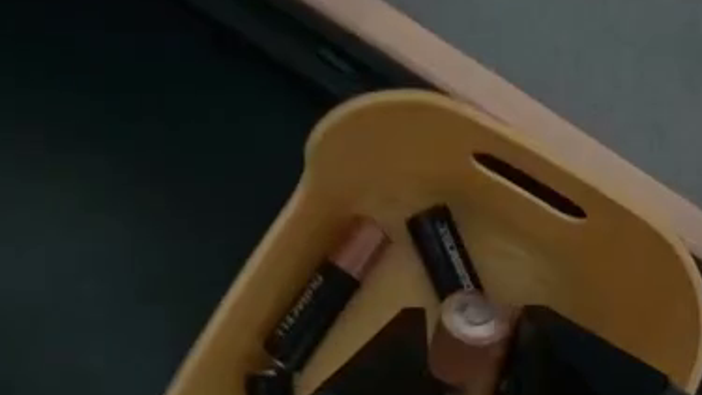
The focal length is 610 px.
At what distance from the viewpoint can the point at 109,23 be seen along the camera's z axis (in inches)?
8.27

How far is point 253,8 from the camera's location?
193mm

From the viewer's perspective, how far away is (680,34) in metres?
0.712

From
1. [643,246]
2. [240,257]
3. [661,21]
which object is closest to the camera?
[643,246]

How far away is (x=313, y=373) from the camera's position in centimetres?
18.3

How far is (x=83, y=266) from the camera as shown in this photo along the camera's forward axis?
0.196 meters

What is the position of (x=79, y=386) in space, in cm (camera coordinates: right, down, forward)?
(-8.2, 5.8, 19.0)

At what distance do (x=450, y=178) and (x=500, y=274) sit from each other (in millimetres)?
38

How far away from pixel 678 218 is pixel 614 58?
0.592m

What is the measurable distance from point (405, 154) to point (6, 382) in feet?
0.459

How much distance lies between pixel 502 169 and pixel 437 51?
0.189ft

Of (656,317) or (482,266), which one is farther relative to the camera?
(482,266)

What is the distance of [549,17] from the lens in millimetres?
710

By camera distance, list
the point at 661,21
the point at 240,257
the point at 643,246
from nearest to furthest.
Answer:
the point at 643,246 → the point at 240,257 → the point at 661,21

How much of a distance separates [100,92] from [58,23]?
28mm

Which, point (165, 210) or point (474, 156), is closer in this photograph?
point (474, 156)

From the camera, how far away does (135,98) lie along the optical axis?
20.5 cm

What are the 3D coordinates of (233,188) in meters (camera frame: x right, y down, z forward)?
(-0.037, -0.003, 0.199)

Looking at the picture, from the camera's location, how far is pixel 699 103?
27.35 inches

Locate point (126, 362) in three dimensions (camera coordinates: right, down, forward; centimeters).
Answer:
(-6.8, 5.1, 19.1)

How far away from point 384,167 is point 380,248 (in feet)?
0.095

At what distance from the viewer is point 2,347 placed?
19.2 cm

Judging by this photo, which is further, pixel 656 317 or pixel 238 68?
pixel 238 68
